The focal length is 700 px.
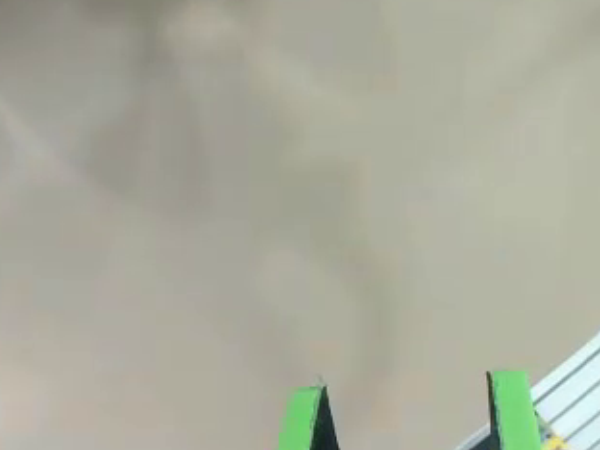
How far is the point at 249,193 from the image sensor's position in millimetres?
366

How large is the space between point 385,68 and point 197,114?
0.101 m

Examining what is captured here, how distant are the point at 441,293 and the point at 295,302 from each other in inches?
3.34

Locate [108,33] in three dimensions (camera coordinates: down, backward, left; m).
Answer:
(-0.095, -0.335, 0.098)

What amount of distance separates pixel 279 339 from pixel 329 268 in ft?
0.163

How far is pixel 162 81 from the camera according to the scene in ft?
1.132

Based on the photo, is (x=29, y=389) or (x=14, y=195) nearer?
(x=14, y=195)

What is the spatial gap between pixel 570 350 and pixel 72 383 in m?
0.307

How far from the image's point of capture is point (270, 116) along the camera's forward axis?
14.06 inches

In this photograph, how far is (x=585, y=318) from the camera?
0.415m

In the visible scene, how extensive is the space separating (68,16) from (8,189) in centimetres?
9.4

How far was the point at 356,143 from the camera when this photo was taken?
1.203 feet

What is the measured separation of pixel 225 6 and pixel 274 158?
8.2 cm

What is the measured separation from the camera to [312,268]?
0.381 metres

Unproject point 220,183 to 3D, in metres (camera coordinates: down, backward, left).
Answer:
(-0.021, -0.363, 0.042)

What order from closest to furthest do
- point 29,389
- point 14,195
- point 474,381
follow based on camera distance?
1. point 14,195
2. point 29,389
3. point 474,381

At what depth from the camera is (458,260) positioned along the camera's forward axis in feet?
1.286

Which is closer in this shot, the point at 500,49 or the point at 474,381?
the point at 500,49

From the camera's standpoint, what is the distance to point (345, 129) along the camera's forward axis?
1.194 ft

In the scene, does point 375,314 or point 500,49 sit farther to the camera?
point 375,314

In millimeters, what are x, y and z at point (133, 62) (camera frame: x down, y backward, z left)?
(-81, -341, 85)

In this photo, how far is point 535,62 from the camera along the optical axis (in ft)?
1.207

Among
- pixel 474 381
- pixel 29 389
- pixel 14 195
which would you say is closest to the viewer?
pixel 14 195
